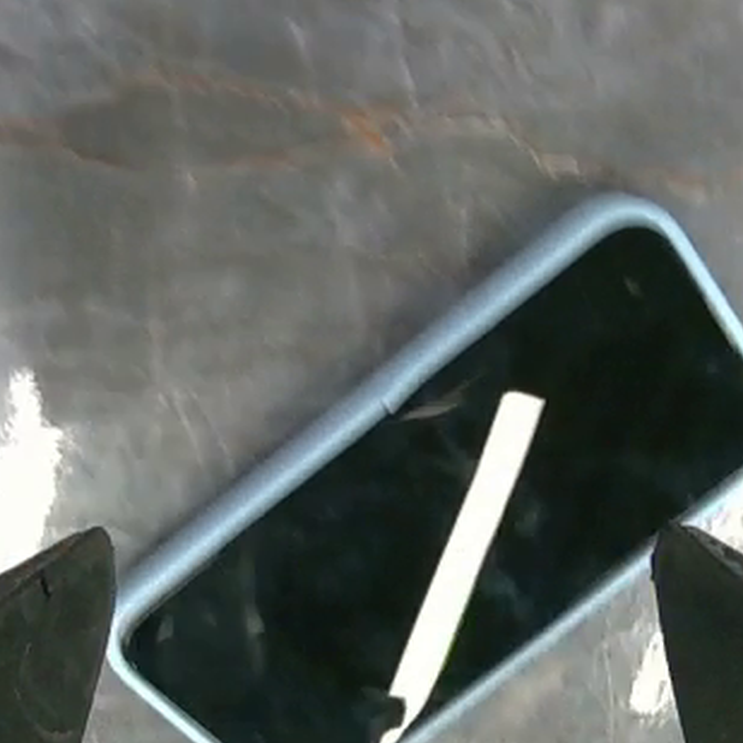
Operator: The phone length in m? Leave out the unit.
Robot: 0.149
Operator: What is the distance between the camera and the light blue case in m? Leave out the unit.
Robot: 0.188
